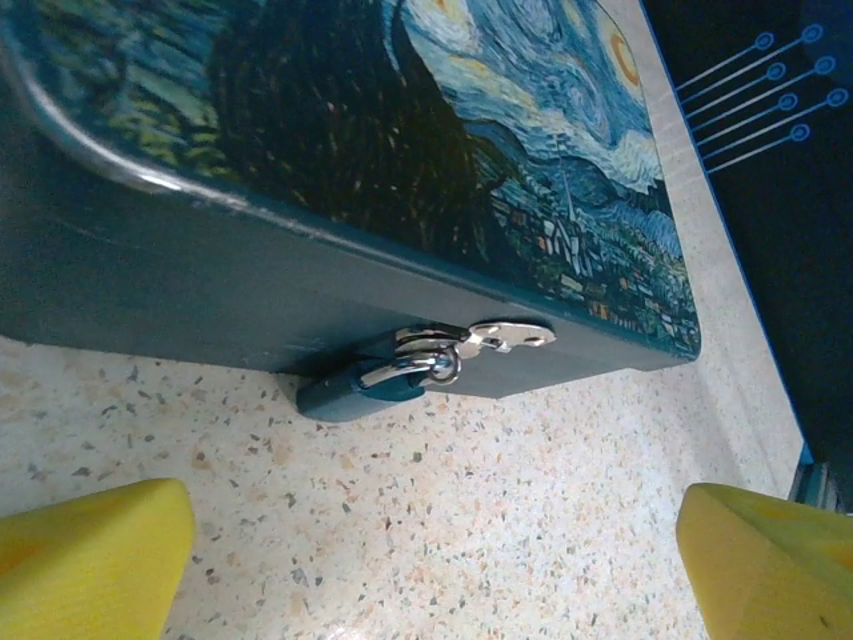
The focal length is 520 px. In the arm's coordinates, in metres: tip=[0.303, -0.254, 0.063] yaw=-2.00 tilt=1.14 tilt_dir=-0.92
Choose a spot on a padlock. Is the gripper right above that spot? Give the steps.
Padlock: pixel (367, 387)
Spot straight below the gripper: (282, 524)
Gap right in the picture ≈ 0.000 m
Gap up in the picture ≈ 0.029 m
Picture right, in the arm's axes = (cos(yaw), sin(yaw)) = (cos(-2.00), sin(-2.00)) = (-0.416, -0.909)
Picture up, in the arm's axes = (-sin(yaw), cos(yaw)) = (0.909, -0.416)
Move = gap right × picture right + gap up × picture up = 0.000 × (-0.416, -0.909) + 0.029 × (0.909, -0.416) = (0.026, -0.012) m
Target = tip + move = (0.303, -0.254) + (0.026, -0.012) = (0.329, -0.266) m
Length of the move = √(0.026² + (-0.012)²) = 0.029 m
Lined up (within 0.02 m)? 0.029 ≥ 0.02, so no
